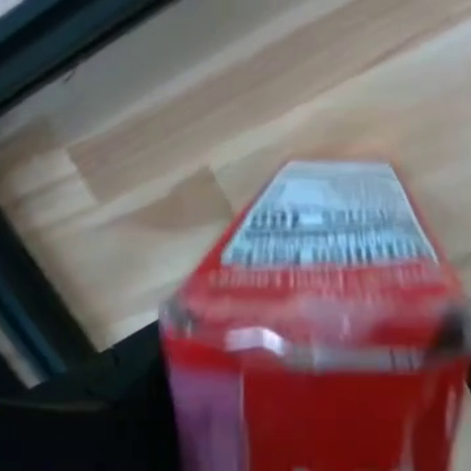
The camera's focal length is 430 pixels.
Query: How far must I translate sideways so my jaws align with the red carton at [321, 326], in cm? Count left as positive.
Result: 0.7
Query: At what distance from the camera does the red carton at [321, 326] appear, in cm?
Result: 5.3
